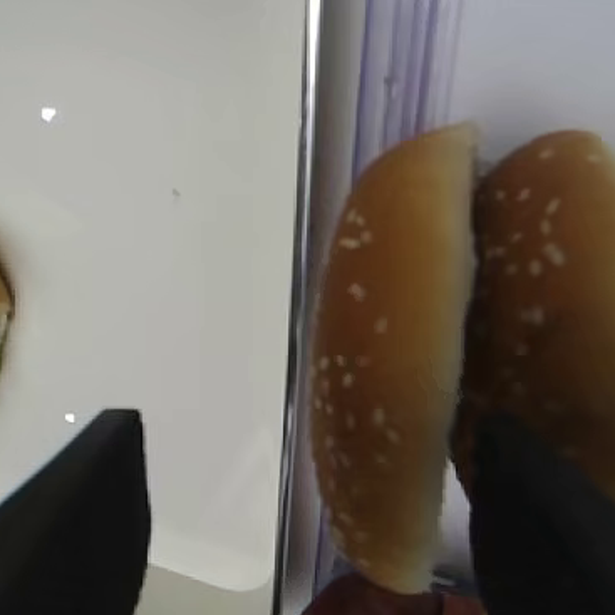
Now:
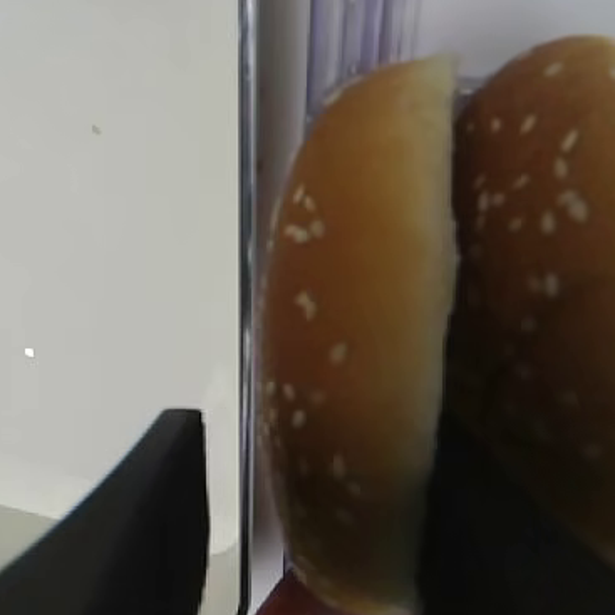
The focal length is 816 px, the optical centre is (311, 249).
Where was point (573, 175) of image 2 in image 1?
[555, 231]
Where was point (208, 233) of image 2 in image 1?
[263, 285]
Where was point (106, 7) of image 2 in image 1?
[192, 93]
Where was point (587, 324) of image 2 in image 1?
[562, 346]
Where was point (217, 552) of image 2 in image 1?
[250, 585]
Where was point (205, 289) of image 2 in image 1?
[257, 334]
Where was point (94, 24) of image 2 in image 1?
[182, 106]
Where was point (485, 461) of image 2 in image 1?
on the gripper
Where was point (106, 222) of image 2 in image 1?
[176, 271]
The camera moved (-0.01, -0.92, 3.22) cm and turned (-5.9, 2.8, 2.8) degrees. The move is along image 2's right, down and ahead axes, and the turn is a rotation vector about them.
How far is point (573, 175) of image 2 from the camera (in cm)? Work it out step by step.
Same point in image 1: (555, 231)
Lens distortion: small
Without the rotation = (555, 231) rotated by (5.9, -2.8, -2.8) degrees = (511, 136)
Shift in x = 511 - 573 = -62 px
Pixels from centre = 511 - 311 = 200 px
Depth = (focal length × move right - pixels from centre × move ahead) / shift = (816 × (-0.01) - 200 × 3.22) / (-62) = (-8.16 - 644) / (-62) = -652.16 / (-62) = 10.5 cm
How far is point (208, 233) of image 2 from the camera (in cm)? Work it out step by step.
Same point in image 1: (263, 285)
Lens distortion: small
Without the rotation = (263, 285) rotated by (5.9, -2.8, -2.8) degrees = (223, 204)
Shift in y = 204 - 233 = -29 px
Pixels from centre = 204 - 249 = -45 px
Depth = (focal length × move down - pixels from centre × move ahead) / shift = (816 × (-0.92) - (-45) × 3.22) / (-29) = (-750.72 - (-144.9)) / (-29) = -605.82 / (-29) = 20.9 cm
